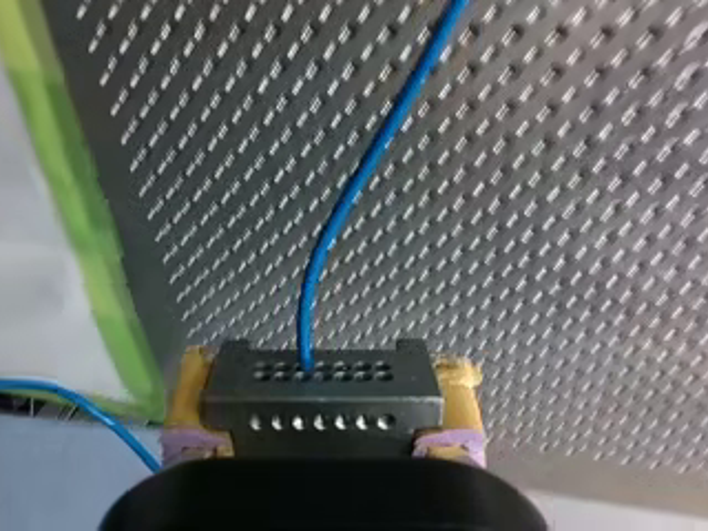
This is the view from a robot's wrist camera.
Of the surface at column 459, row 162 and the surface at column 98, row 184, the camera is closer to the surface at column 459, row 162.
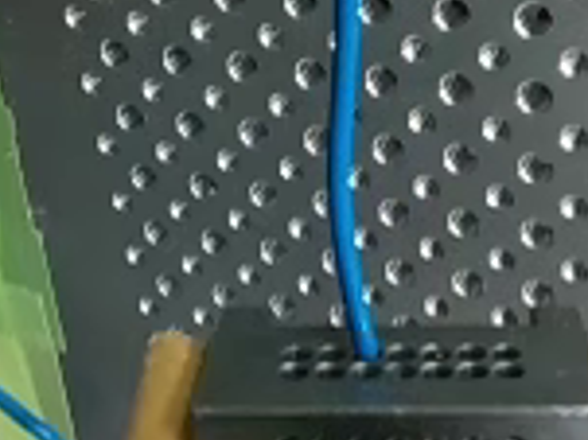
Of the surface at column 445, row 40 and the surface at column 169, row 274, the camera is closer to the surface at column 445, row 40.
